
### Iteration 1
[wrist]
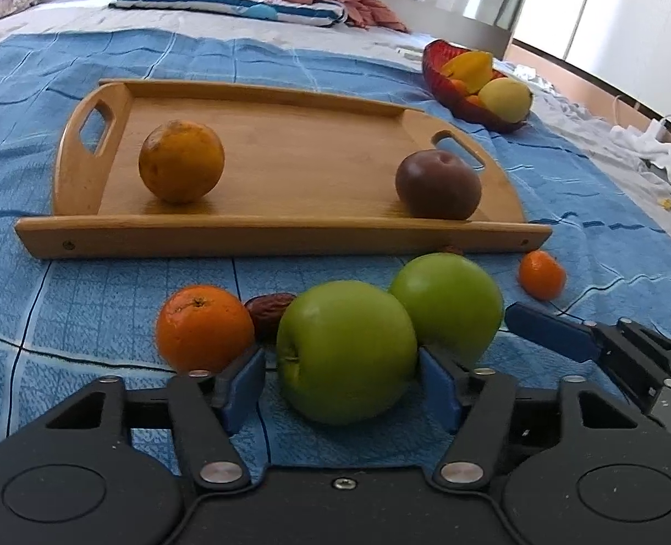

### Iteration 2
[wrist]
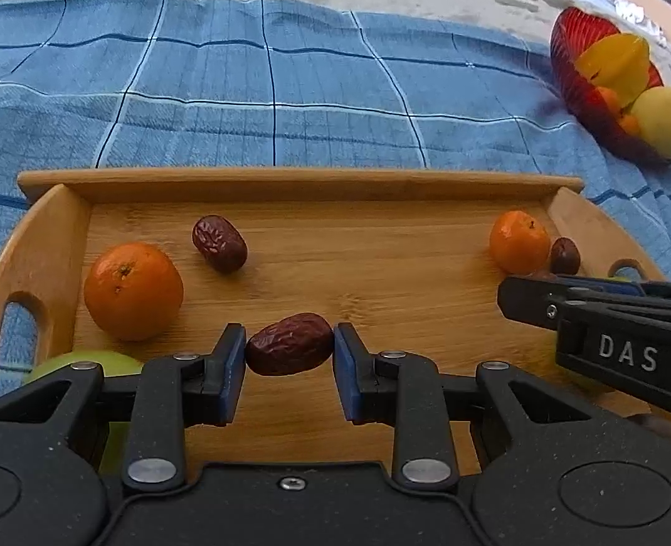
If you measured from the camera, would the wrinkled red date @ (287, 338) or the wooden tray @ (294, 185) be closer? the wrinkled red date
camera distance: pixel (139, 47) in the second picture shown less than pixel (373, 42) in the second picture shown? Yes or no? yes
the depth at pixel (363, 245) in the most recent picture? 25.5 cm
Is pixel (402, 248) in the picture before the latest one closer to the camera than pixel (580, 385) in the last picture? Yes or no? no
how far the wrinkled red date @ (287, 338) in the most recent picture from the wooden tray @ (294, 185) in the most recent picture 12.5 cm
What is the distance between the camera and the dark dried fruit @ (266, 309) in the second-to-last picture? 18.4 cm
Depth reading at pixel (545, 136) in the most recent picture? 39.5 cm
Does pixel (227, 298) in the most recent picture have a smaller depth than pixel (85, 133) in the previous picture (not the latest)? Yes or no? yes
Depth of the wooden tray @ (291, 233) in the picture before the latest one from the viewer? 23.1 cm
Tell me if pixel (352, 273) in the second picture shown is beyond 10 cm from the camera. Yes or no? yes
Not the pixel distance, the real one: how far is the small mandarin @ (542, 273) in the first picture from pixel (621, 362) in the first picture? 10.9 cm
